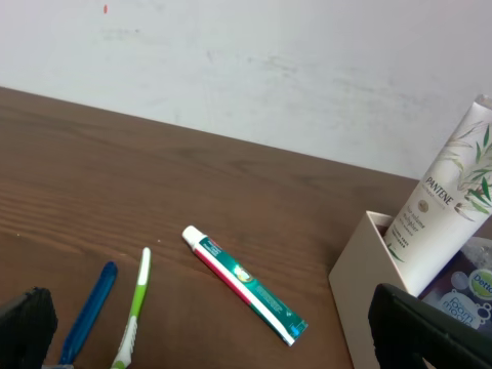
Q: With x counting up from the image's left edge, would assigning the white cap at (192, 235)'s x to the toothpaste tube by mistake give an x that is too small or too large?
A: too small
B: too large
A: A: too small
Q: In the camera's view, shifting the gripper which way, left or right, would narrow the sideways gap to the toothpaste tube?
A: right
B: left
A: A: right
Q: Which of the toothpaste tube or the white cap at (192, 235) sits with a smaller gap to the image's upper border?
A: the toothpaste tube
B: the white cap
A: B: the white cap
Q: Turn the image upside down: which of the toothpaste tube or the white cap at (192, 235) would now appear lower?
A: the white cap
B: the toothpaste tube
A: A: the white cap
